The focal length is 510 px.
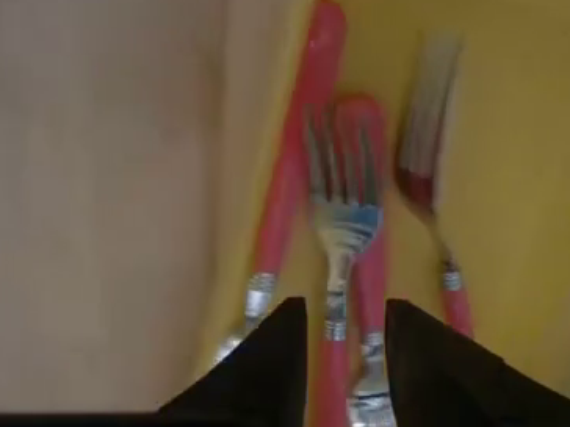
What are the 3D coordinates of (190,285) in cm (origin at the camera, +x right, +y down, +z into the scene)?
(-3.8, 2.9, 20.6)

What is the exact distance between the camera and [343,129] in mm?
186

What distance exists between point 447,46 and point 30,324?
0.624 feet

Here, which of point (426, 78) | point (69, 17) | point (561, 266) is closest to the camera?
point (69, 17)

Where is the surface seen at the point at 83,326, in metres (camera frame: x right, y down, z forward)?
(-0.080, 0.045, 0.205)

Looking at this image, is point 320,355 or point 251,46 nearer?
point 251,46

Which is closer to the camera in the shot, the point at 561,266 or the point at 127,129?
the point at 127,129

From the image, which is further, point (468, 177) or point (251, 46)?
point (468, 177)

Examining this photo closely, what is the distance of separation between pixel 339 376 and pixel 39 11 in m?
0.179

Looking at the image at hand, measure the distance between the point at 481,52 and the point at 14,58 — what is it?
15.9 centimetres

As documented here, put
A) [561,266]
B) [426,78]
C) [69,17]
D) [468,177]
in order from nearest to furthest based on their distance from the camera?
[69,17]
[426,78]
[468,177]
[561,266]

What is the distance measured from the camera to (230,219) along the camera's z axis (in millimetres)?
197

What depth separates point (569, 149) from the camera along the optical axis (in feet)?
0.686

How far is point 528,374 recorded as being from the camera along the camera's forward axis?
0.252 metres

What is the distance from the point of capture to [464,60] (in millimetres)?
187

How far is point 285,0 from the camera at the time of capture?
0.557ft

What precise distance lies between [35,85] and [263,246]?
95 mm

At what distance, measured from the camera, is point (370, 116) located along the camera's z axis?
0.608 feet

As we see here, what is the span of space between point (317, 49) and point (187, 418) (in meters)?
0.156

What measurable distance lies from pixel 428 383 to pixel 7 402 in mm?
200

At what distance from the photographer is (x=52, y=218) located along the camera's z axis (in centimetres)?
18.6

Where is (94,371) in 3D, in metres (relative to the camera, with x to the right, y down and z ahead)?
(-0.080, 0.067, 0.214)

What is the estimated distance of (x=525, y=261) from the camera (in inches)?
8.99
